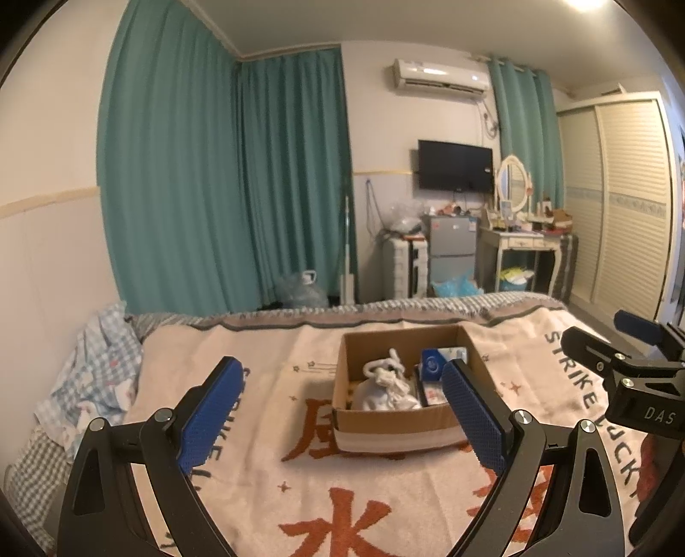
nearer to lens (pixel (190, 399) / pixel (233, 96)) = Pixel (190, 399)
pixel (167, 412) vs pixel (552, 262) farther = Pixel (552, 262)
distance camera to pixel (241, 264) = 197 centimetres
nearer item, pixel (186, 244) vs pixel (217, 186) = Pixel (186, 244)
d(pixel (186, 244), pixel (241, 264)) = 75 centimetres
